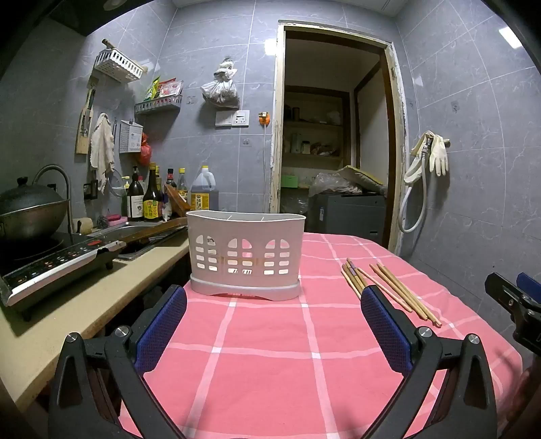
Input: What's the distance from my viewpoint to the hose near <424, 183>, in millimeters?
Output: roughly 834 mm
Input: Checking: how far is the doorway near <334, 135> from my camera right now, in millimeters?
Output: roughly 2167 mm
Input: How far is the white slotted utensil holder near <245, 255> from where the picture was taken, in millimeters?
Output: roughly 299 mm
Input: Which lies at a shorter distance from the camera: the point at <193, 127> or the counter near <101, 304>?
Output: the counter near <101, 304>
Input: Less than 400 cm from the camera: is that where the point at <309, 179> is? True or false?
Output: true
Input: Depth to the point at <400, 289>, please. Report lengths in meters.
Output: roughly 0.328 m
